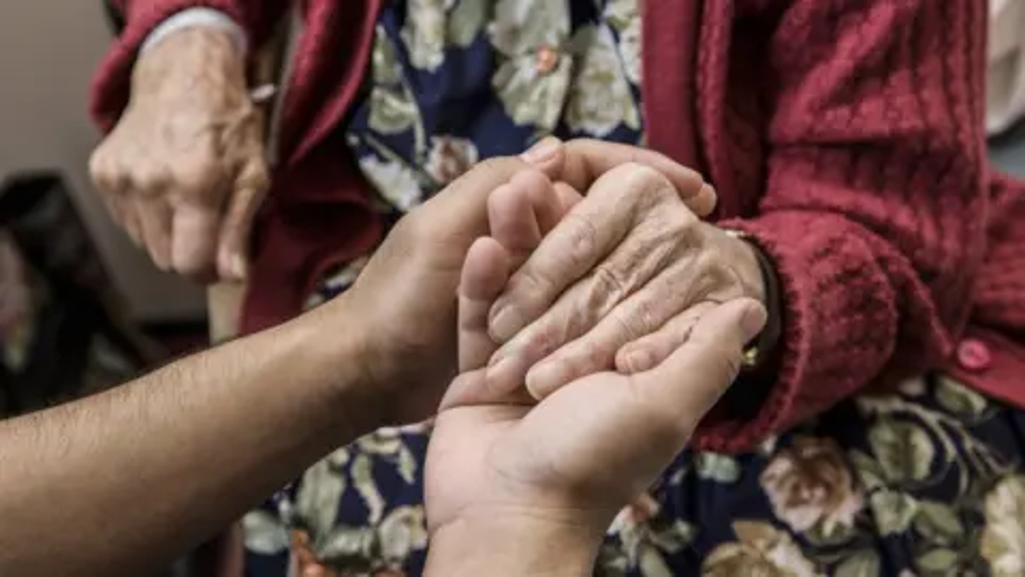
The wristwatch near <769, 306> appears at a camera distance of 83.5 centimetres.
